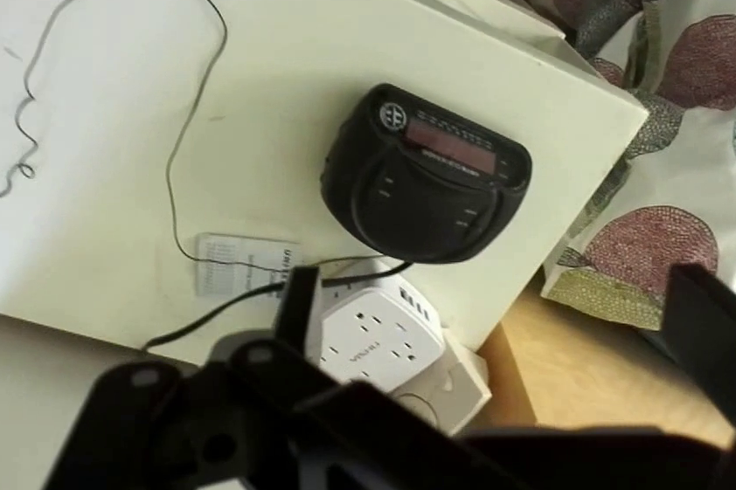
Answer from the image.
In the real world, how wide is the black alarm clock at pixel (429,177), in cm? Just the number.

13.4

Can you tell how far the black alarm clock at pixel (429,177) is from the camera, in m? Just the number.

0.413

